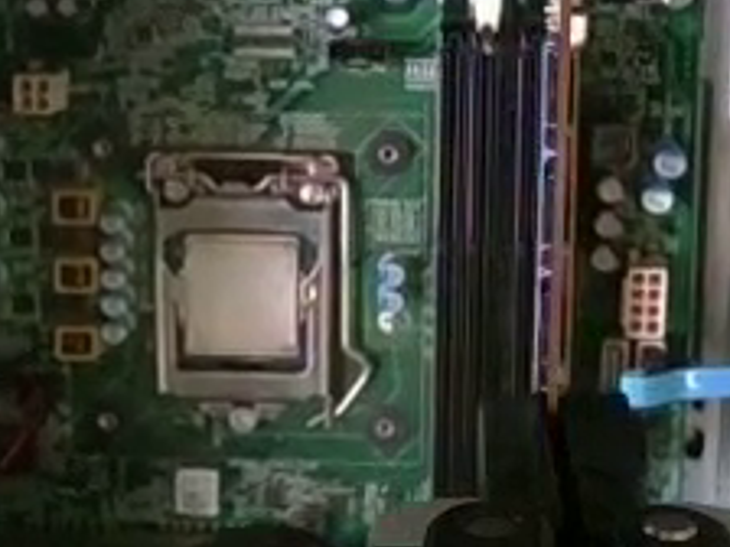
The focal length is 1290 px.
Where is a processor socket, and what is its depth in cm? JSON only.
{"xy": [252, 239], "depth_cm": 33.7}
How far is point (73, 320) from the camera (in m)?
0.344
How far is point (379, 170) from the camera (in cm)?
34.0
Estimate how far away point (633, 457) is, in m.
0.144
